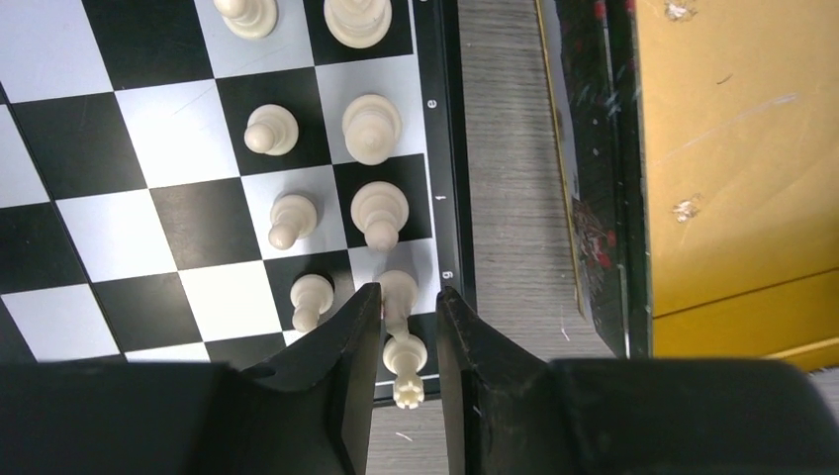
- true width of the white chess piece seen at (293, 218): 1.6 cm
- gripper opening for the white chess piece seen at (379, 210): 2.0 cm
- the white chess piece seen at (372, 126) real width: 1.9 cm
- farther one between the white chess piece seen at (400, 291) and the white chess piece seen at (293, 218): the white chess piece seen at (400, 291)
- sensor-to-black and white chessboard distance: 14.4 cm
